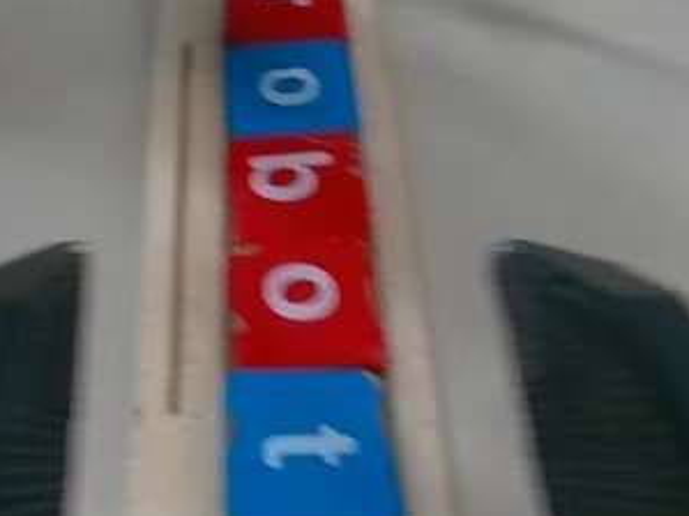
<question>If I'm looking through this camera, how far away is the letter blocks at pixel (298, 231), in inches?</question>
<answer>8.0 inches.</answer>
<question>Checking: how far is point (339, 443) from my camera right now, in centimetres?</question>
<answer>17.6 centimetres.</answer>
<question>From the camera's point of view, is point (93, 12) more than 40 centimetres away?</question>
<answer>Nope.</answer>
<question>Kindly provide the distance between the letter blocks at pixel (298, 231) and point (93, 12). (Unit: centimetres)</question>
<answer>10.2 centimetres.</answer>
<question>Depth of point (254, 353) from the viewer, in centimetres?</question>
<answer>18.7 centimetres.</answer>
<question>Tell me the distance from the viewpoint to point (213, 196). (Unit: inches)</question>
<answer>8.4 inches.</answer>
